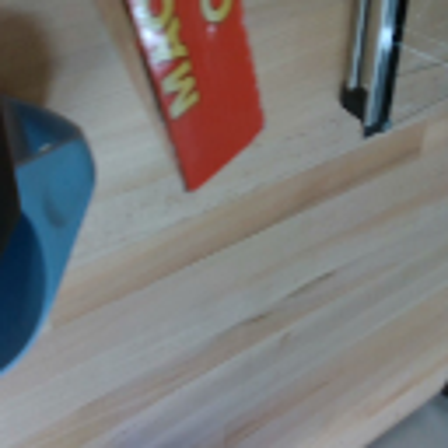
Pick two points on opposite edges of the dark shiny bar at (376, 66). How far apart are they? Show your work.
Real size ≈ 4.0 cm
Endpoints: (348, 62), (396, 69)
Size in pixels = √((396 - 348)² + (69 - 62)²) = 49 px
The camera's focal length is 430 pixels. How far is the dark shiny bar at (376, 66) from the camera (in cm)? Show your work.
Depth = focal length × real size / size in pixels = 430 × 4.0 / 49 = 35.1 cm
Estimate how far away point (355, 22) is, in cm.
36.5
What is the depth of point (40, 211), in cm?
21.1
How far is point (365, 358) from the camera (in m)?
0.59
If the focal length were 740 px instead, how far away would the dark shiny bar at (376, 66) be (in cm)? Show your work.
Depth = focal length × real size / size in pixels = 740 × 4.0 / 49 = 60.4 cm
